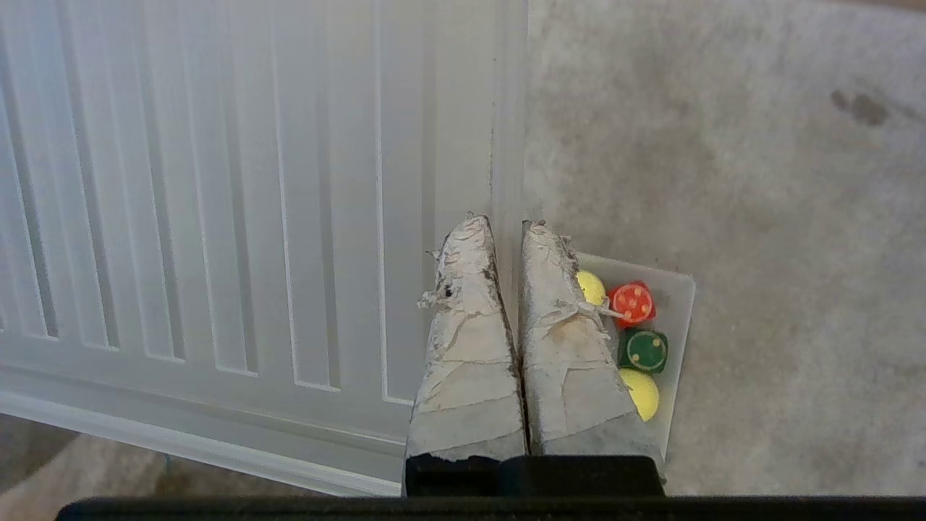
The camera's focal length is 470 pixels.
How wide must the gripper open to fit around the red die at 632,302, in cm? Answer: 5.1 centimeters.
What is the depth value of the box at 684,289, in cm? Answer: 55.2 centimeters.
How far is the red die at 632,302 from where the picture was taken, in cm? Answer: 57.7 centimeters.
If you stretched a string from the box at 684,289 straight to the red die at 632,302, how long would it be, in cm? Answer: 6.1 centimeters.
